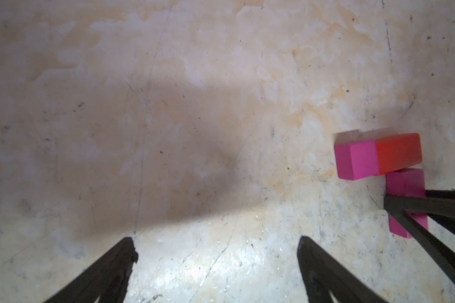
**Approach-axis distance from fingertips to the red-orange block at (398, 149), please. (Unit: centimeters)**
The axial distance from the jaws to the red-orange block at (398, 149) is 8.0 centimeters.

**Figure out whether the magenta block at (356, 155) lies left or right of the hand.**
For alignment with the magenta block at (356, 155), the direction of travel is right.

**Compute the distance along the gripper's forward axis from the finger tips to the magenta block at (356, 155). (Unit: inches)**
The axial distance from the jaws to the magenta block at (356, 155) is 2.6 inches.

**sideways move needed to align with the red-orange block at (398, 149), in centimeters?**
With respect to the gripper tips, the lateral displacement of the red-orange block at (398, 149) is 17.3 centimeters right.

